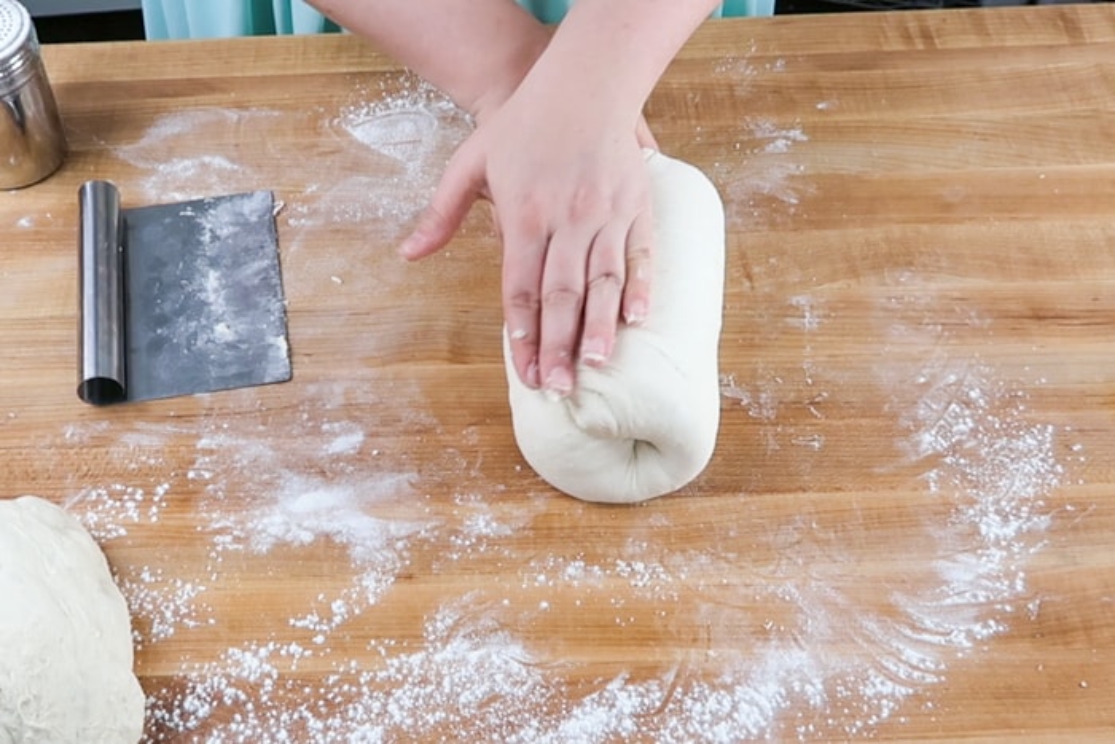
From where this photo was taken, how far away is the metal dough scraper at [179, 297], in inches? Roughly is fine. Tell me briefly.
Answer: Relative to the camera, the metal dough scraper at [179, 297] sits at a depth of 44in.
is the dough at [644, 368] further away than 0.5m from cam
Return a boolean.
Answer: true
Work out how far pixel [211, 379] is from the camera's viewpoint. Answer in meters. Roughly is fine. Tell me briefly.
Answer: In this image, the depth of pixel [211, 379] is roughly 1.09m.
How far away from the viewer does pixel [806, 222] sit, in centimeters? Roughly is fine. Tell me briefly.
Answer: Along the camera's viewing axis, pixel [806, 222] is 117cm out.
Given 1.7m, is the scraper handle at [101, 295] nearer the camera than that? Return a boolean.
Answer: true
